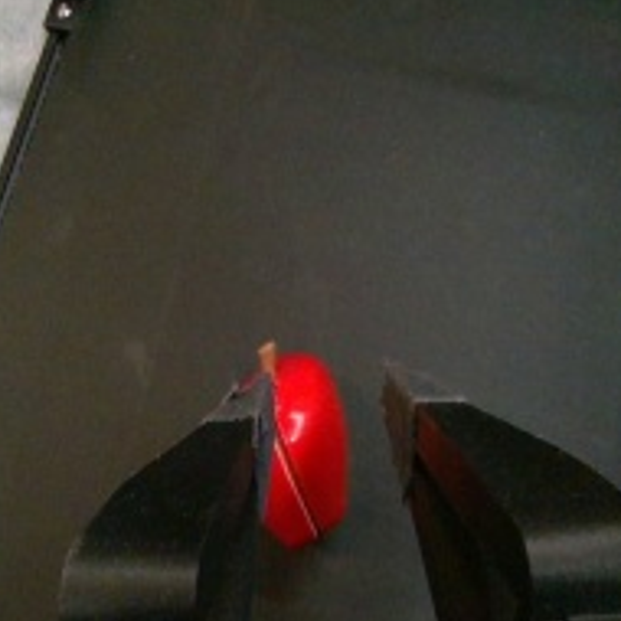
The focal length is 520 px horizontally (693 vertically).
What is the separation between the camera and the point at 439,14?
0.289 meters

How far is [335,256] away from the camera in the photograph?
0.259m

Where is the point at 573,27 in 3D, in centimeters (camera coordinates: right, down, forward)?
(14.0, -11.3, 27.7)

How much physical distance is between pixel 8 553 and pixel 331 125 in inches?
8.93

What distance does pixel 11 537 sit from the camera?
0.238m

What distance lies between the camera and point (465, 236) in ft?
0.834

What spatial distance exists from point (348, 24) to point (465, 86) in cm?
7.2

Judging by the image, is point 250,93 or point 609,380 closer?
point 609,380

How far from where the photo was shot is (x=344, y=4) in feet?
0.984

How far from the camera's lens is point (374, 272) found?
254mm

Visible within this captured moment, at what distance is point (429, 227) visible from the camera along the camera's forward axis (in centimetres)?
25.8

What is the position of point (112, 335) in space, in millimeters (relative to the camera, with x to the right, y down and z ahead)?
(-101, 9, 259)

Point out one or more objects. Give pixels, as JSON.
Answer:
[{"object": "apple", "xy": [305, 452]}]

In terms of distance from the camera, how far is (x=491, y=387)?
0.761ft

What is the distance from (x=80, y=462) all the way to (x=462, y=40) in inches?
10.15

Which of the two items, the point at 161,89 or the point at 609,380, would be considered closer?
the point at 609,380

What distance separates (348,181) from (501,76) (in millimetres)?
91
